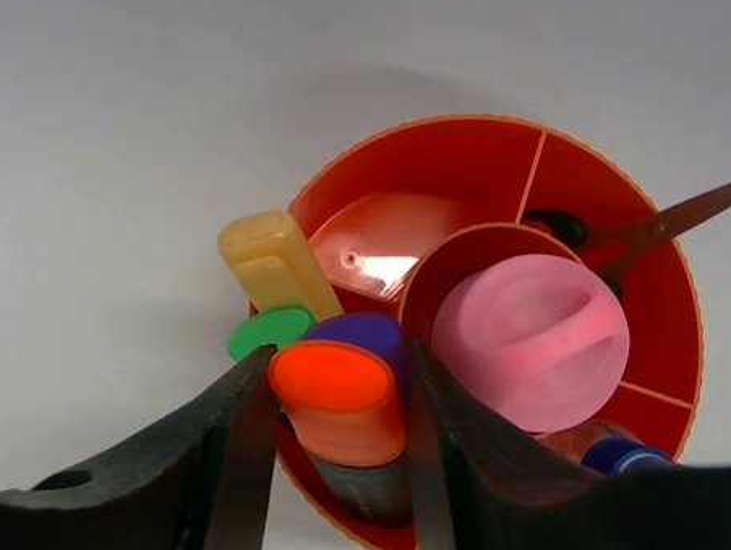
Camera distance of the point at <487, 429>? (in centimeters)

9.4 cm

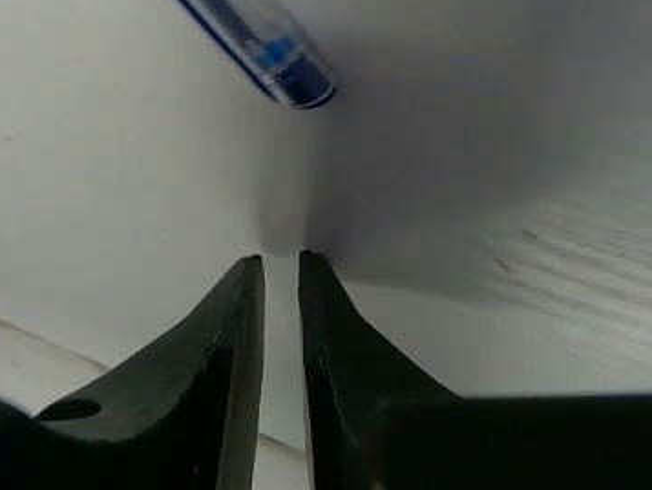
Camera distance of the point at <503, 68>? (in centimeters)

10.0 cm

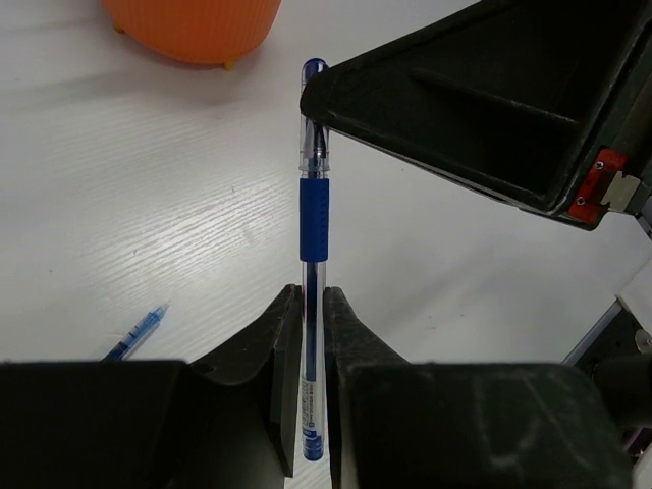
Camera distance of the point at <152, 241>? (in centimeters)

28.0 cm

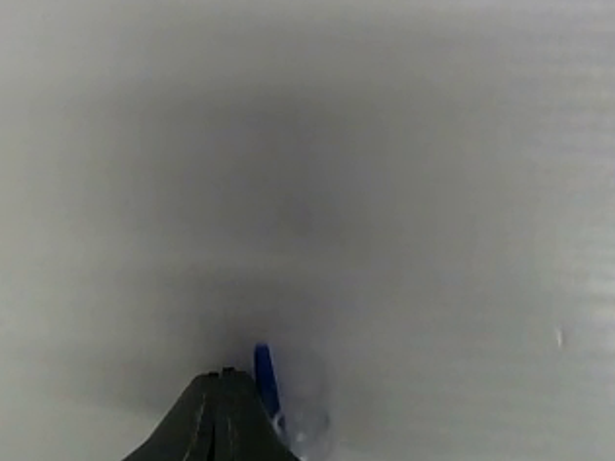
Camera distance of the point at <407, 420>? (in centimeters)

14.4 cm

